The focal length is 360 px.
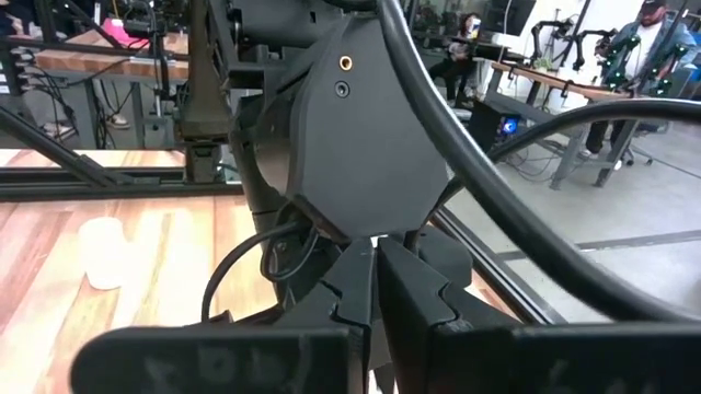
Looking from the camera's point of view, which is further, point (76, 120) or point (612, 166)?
point (612, 166)

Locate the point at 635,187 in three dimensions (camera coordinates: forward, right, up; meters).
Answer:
(3.427, 2.786, 0.060)

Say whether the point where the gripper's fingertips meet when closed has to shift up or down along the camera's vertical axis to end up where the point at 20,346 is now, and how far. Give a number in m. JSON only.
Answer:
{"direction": "down", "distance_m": 0.118}

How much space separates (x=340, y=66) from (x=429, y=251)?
143 millimetres

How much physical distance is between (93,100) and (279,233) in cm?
160.4

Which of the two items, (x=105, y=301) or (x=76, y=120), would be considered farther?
(x=76, y=120)

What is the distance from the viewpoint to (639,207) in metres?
3.050

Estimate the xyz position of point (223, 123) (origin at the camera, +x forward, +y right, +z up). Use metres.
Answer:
(0.515, -0.182, 0.103)

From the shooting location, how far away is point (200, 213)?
535 mm

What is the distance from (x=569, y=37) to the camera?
3.335 m

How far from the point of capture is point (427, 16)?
450.9 centimetres

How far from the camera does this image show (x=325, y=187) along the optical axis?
0.376 ft

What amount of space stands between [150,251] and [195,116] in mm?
189

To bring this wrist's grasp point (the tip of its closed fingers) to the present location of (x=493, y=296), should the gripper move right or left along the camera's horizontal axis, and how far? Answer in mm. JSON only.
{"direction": "right", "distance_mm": 180}

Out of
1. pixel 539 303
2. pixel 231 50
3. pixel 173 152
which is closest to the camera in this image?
pixel 231 50

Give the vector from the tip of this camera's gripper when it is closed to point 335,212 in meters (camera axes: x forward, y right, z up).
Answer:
(0.006, -0.015, 0.012)

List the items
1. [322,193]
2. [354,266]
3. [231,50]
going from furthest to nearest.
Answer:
[231,50] > [322,193] > [354,266]

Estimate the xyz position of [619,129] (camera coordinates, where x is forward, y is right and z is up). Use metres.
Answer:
(3.166, 2.426, 0.577)

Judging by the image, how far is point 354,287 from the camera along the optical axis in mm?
73

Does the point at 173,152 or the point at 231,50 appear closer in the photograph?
the point at 231,50

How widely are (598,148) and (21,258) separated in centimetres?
388.1

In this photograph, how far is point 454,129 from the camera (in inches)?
2.87

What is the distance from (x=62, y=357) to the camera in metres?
0.312

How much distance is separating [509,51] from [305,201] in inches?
163.03

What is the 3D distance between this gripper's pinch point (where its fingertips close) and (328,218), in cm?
2.1

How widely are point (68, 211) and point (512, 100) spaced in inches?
140.15

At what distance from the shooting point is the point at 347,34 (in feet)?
0.388
